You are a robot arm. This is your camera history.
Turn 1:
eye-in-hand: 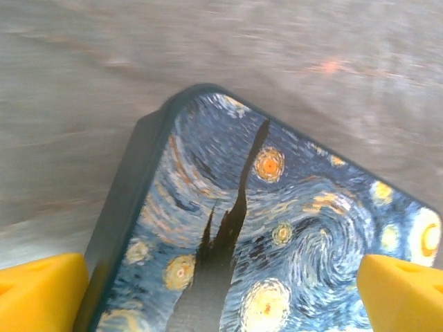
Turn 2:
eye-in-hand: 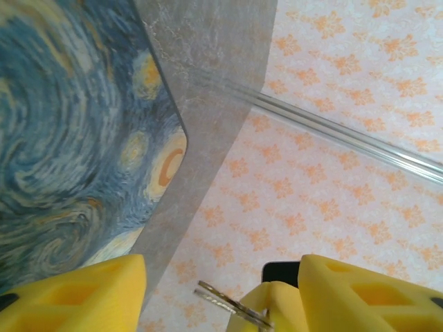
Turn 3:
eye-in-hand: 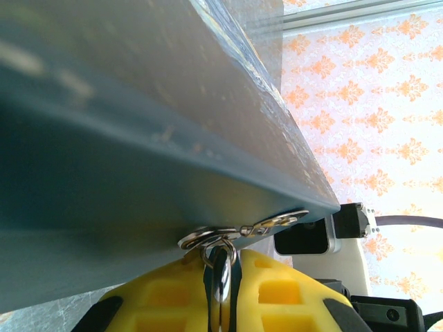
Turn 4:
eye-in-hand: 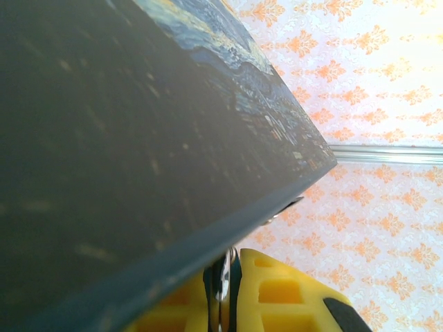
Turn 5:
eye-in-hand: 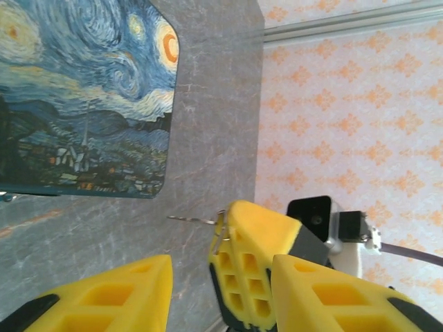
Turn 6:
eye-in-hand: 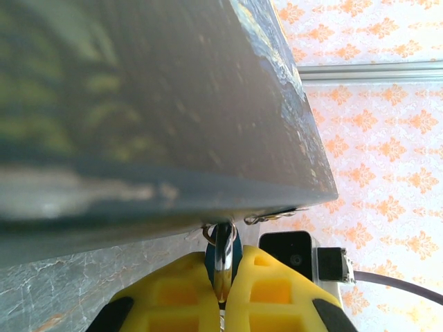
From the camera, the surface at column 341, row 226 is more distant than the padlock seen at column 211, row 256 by 559 mm.
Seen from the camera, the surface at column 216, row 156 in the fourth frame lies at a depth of 65 mm.
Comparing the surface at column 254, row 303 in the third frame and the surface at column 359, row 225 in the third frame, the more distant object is the surface at column 359, row 225 in the third frame.
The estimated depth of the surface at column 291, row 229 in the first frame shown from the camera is 102 mm.
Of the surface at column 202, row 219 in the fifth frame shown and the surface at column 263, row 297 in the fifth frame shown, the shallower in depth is the surface at column 263, row 297 in the fifth frame shown.
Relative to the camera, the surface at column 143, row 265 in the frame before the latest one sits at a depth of 82 mm.
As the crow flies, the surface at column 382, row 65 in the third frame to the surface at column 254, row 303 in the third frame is 730 mm.
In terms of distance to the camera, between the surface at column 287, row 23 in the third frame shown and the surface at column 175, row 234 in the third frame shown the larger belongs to the surface at column 287, row 23 in the third frame shown.
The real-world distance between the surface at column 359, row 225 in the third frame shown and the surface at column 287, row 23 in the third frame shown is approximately 675 mm.
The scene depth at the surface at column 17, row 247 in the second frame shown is 61 mm.
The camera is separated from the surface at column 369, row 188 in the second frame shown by 676 mm.
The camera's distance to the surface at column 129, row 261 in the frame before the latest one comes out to 275 mm.
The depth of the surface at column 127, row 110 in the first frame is 147 mm.
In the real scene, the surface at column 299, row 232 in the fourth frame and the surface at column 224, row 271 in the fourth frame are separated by 682 mm, point to point.
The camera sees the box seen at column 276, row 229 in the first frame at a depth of 98 mm.
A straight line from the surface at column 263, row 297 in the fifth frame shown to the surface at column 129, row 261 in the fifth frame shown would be 183 mm long.
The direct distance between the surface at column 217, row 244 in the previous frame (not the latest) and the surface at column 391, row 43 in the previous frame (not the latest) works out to 757 mm.
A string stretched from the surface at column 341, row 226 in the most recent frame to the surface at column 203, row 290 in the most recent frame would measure 654 mm.
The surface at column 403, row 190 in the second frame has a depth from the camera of 670 mm.
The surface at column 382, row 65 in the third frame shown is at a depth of 628 mm.
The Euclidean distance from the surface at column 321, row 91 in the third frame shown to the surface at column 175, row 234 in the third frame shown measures 689 mm.
